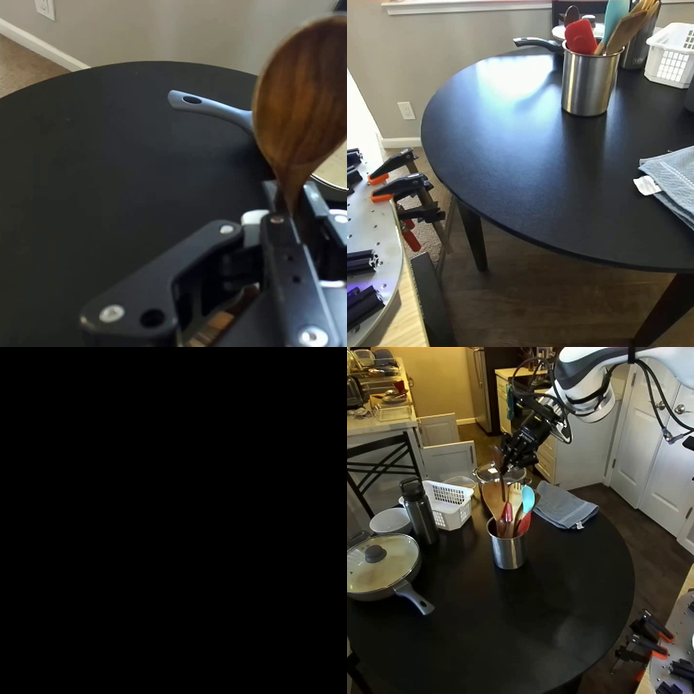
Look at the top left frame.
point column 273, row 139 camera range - 6 inches.
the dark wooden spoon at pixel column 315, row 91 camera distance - 5 inches.
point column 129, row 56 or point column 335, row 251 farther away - Point column 129, row 56.
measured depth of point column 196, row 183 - 24 inches.
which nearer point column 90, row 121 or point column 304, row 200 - Point column 304, row 200.
